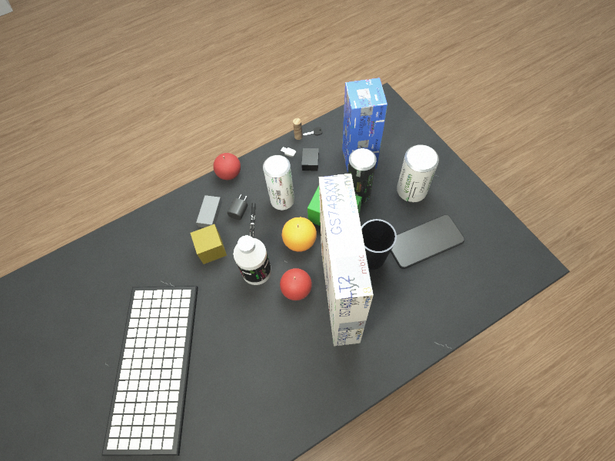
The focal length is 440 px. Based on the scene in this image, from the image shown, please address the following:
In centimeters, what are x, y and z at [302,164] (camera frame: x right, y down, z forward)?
(-1.1, -14.7, 99.3)

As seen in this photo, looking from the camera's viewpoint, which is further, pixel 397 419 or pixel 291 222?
pixel 397 419

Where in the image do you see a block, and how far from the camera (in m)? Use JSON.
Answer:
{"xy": [310, 159], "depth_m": 0.999}

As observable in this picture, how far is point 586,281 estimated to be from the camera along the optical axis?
1600mm

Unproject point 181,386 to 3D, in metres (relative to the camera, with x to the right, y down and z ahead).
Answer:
(-0.226, 0.278, 0.795)

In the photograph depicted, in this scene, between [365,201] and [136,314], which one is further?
[365,201]

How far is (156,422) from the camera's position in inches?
30.18

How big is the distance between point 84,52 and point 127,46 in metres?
0.215

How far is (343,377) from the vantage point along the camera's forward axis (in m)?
0.803

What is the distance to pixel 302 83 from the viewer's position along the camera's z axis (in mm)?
2099

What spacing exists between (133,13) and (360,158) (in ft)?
6.913

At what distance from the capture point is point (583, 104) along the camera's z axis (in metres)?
1.971

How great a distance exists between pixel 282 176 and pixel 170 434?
49.7cm

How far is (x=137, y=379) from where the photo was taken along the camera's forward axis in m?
0.803

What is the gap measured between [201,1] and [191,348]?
2.168 m

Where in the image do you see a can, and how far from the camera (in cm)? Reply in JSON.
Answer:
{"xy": [417, 173], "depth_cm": 86.3}

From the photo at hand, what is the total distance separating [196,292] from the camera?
2.884 feet

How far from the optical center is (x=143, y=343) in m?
0.830

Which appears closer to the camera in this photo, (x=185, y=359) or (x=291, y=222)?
(x=185, y=359)
